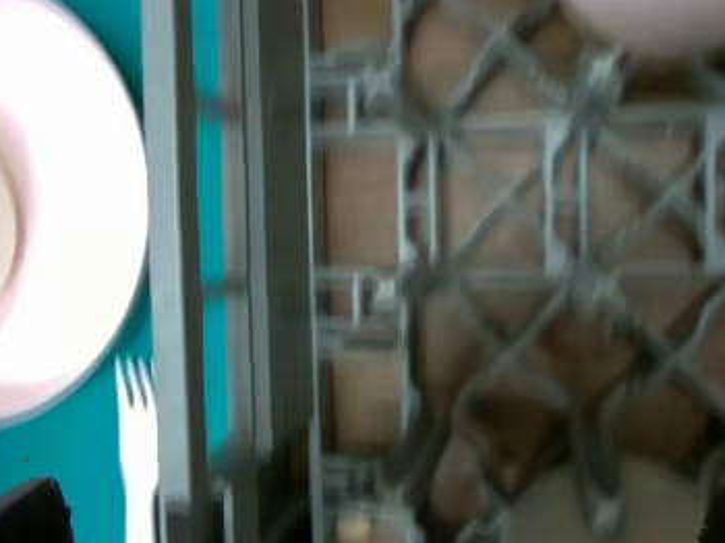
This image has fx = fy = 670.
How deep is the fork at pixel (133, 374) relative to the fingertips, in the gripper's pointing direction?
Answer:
6.4 inches
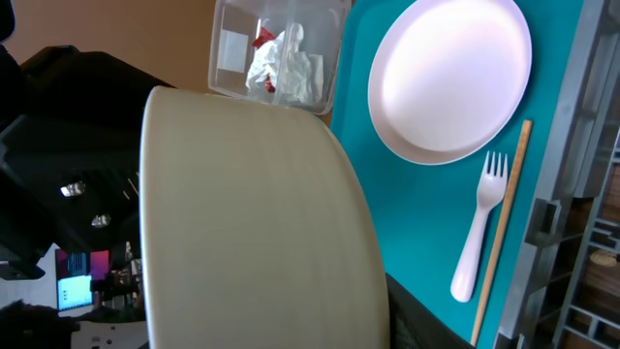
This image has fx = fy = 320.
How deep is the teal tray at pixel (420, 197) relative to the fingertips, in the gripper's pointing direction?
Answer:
10.0 inches
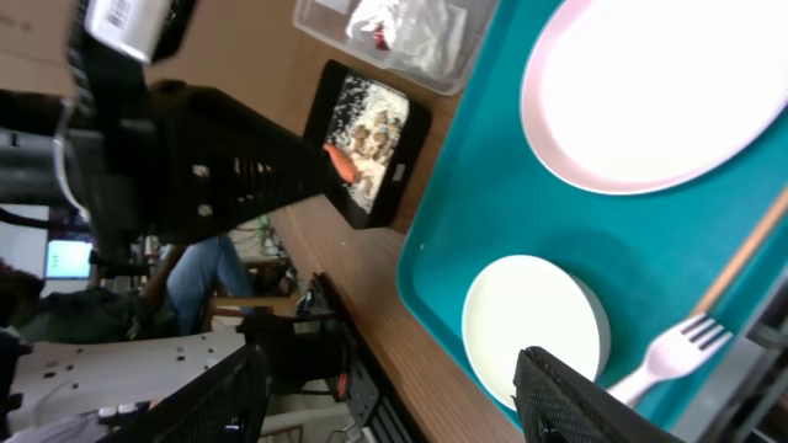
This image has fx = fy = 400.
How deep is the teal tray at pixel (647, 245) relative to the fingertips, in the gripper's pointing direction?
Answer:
7.1 inches
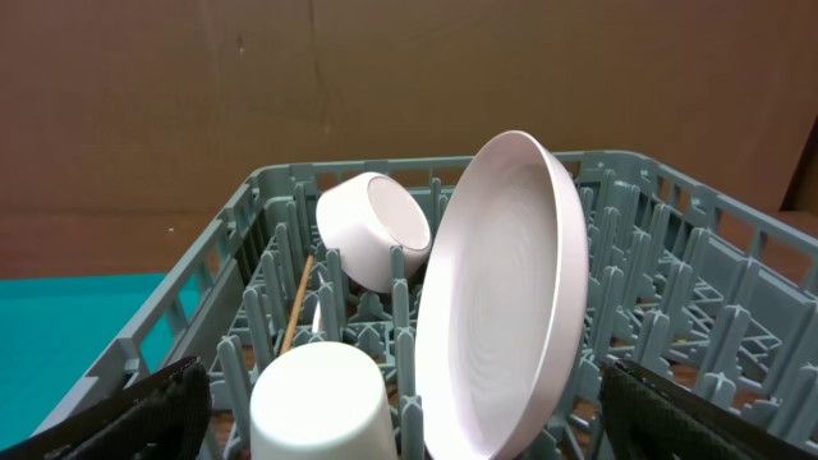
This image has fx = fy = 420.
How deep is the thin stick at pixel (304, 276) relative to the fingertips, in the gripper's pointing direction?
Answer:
11.9 inches
